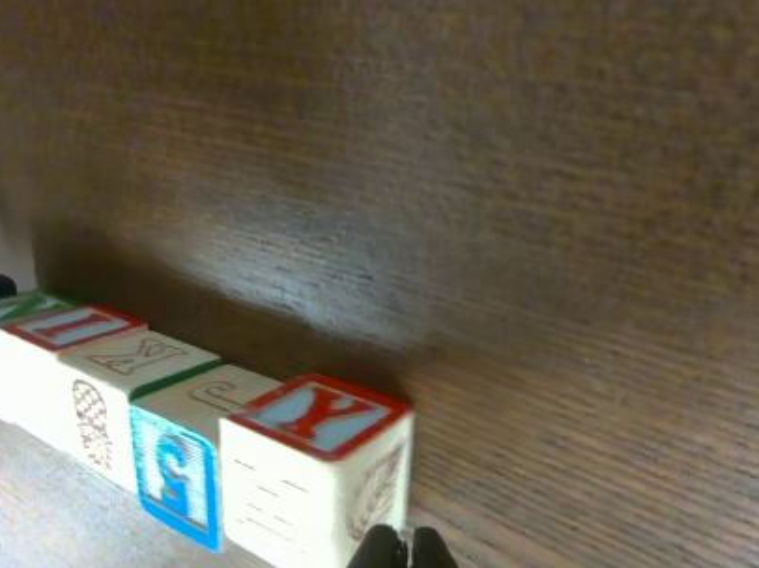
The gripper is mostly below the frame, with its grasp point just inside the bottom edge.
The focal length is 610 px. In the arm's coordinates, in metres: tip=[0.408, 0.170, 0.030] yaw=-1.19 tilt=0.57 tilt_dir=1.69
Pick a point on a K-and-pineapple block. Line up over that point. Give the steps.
K-and-pineapple block: pixel (320, 438)
Where the gripper would land: (497, 460)
Gap right in the picture: about -0.027 m
Gap up in the picture: about 0.007 m
Picture right, in the arm's axes = (cos(yaw), sin(yaw)) = (cos(-1.19), sin(-1.19)) = (0.372, -0.928)
Picture up, in the arm's axes = (-sin(yaw), cos(yaw)) = (0.928, 0.372)
Move = gap right * picture right + gap up * picture up = -0.027 * (0.372, -0.928) + 0.007 * (0.928, 0.372) = (-0.004, 0.028) m
Goal = tip + move = (0.408, 0.170) + (-0.004, 0.028) = (0.404, 0.198) m
Distance to move = sqrt((-0.004)^2 + 0.028^2) = 0.028 m
Lined up before moving (within 0.02 m)? 0.028 >= 0.02, so no
